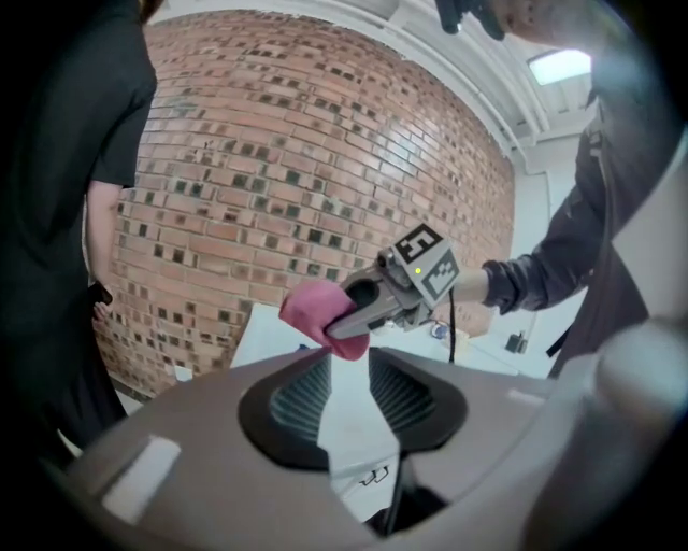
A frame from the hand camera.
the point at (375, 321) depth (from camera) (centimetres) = 19.0
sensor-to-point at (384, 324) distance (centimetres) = 19.7
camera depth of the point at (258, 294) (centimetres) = 54.1
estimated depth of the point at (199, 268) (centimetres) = 45.6
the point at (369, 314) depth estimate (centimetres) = 18.9
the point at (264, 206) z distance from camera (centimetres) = 49.6
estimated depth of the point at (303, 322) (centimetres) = 18.4
